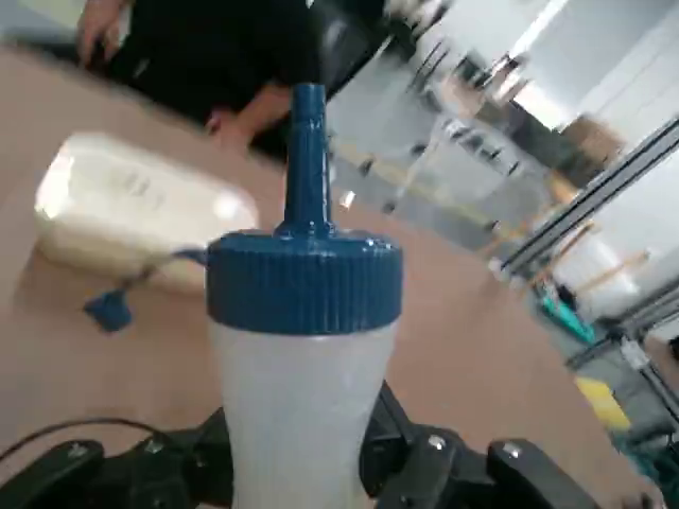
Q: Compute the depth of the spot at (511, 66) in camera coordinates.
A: About 4.50m.
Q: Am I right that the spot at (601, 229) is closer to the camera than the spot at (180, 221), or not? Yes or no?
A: No.
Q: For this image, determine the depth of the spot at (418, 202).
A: About 3.18m.
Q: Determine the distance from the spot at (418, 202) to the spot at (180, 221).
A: About 2.90m.
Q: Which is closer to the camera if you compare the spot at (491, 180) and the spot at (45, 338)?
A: The spot at (45, 338).
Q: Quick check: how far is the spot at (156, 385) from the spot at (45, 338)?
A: About 0.09m.
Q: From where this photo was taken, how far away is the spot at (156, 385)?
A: About 0.36m.
